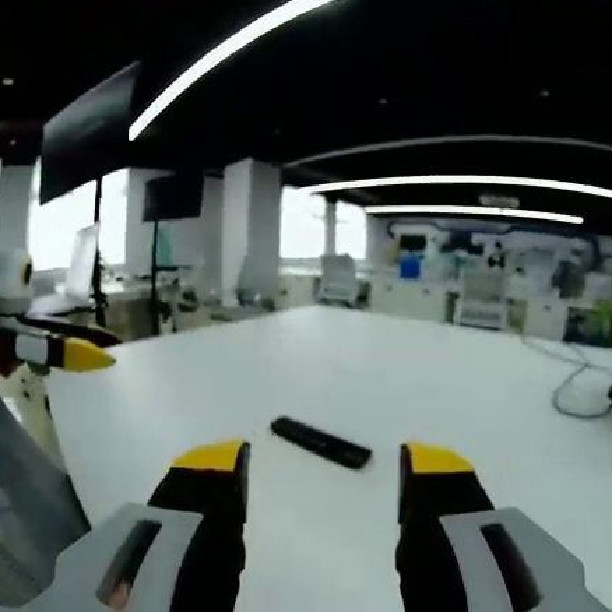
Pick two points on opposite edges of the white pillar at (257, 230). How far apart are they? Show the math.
True size ≈ 82.7 cm
Endpoints: (223, 230), (279, 231)
Apparent size = √((279 - 223)² + (231 - 230)²) = 56 px
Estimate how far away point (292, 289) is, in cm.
360.7
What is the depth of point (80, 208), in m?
2.625
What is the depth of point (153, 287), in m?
1.799
